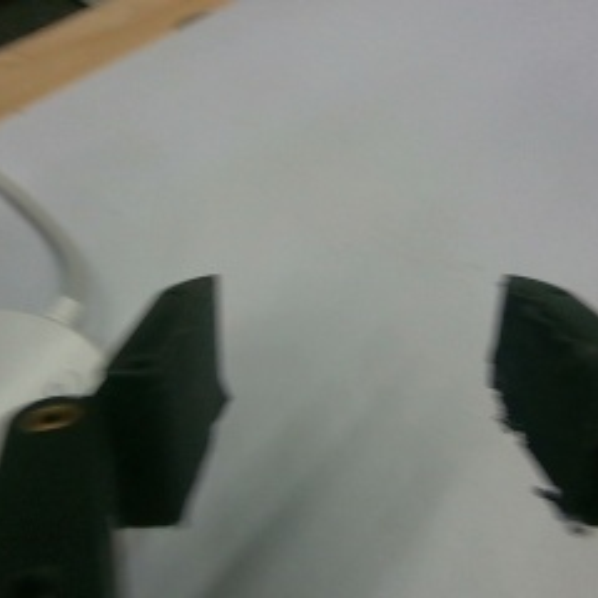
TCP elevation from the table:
9.1 centimeters.
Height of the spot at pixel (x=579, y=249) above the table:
0.0 centimeters.
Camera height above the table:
18.7 centimeters.
